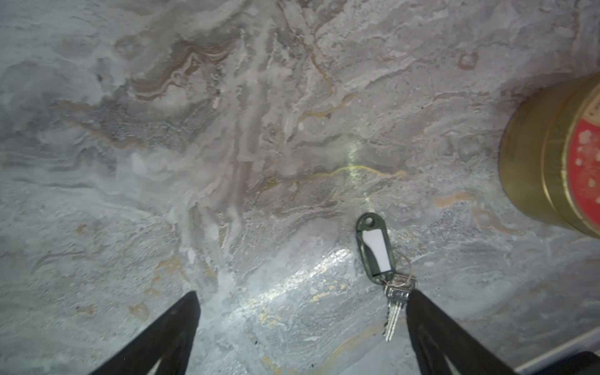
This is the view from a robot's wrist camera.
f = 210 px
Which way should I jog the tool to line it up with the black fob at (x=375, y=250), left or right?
Right
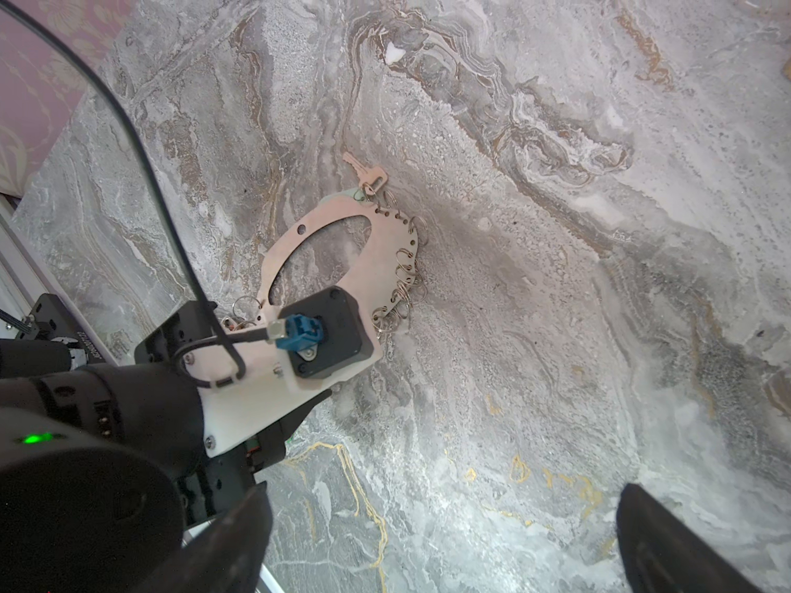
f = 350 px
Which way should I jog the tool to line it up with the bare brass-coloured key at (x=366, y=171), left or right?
Left
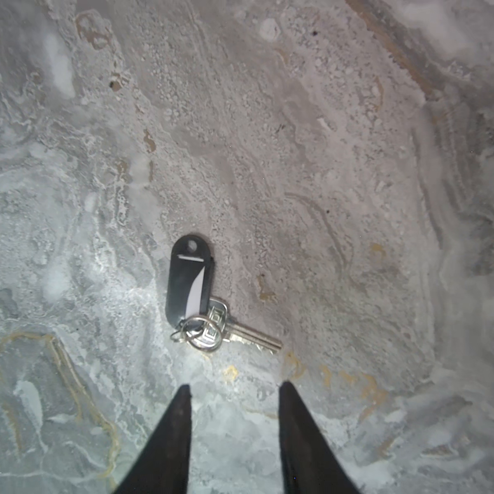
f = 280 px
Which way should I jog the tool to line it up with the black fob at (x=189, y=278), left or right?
Left
